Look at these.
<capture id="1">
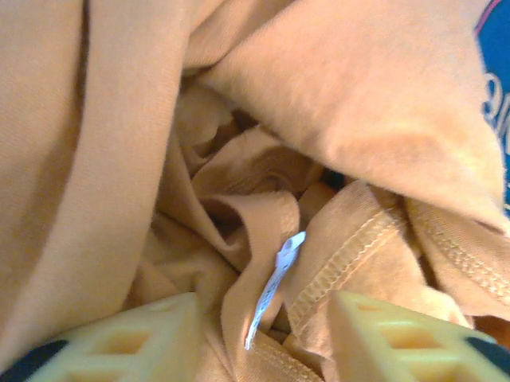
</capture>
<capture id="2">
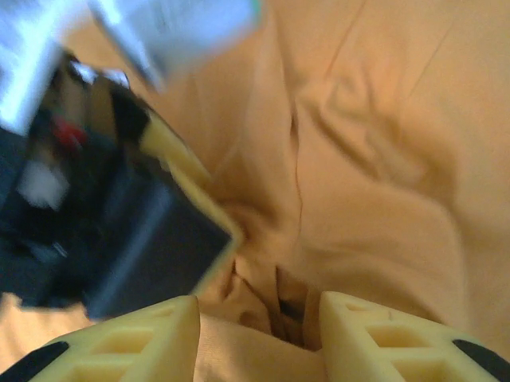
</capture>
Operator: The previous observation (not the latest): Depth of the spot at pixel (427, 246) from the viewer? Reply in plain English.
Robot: The spot at pixel (427, 246) is at a depth of 101 millimeters.
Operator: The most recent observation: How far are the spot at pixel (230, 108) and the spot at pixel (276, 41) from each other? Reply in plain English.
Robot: The Euclidean distance from the spot at pixel (230, 108) to the spot at pixel (276, 41) measures 48 millimeters.
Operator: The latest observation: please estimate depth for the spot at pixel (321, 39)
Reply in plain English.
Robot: In camera coordinates, the spot at pixel (321, 39) has a depth of 180 millimeters.
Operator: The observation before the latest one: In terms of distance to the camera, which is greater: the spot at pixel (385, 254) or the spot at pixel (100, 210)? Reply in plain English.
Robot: Depth comparison of the spot at pixel (385, 254) and the spot at pixel (100, 210): the farther is the spot at pixel (385, 254).
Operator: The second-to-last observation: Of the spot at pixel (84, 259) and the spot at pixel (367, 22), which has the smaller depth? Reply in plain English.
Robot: Between the spot at pixel (84, 259) and the spot at pixel (367, 22), the one that comes first in depth is the spot at pixel (84, 259).
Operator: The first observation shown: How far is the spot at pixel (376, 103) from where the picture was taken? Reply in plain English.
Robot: The spot at pixel (376, 103) lies at roughly 87 millimeters from the camera.
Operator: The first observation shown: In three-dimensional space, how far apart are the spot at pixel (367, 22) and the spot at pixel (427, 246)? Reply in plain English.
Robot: From the spot at pixel (367, 22) to the spot at pixel (427, 246) it is 71 millimeters.
